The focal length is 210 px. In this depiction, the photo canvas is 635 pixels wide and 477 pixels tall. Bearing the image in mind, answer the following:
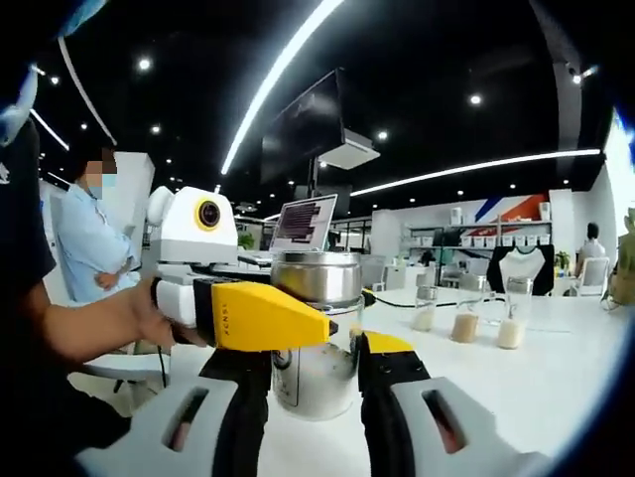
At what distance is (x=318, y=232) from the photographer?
75.9cm

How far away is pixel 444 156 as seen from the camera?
333.9 centimetres

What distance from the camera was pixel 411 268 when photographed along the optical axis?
3.301 m

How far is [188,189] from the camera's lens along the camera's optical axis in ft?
0.468

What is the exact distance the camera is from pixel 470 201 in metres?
4.247

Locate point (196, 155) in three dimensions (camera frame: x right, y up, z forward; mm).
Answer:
(-2756, 1923, 4064)

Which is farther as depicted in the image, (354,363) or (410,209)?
(410,209)

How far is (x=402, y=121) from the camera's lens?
2.703 meters

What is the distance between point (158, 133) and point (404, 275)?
214.50 inches

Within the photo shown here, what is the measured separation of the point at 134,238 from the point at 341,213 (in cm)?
446.9

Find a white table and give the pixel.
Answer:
(556, 370)

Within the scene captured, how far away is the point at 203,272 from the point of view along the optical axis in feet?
0.484

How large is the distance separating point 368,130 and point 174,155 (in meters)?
4.386

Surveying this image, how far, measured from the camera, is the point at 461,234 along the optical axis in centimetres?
430.4

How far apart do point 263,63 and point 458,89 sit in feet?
8.059

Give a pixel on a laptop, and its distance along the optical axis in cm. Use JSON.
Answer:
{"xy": [303, 223], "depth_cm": 84.8}

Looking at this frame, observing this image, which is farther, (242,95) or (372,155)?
(372,155)

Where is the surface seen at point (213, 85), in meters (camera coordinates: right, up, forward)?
(-1.419, 2.130, 2.106)

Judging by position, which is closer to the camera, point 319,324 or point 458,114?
point 319,324

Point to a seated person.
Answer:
(89, 243)
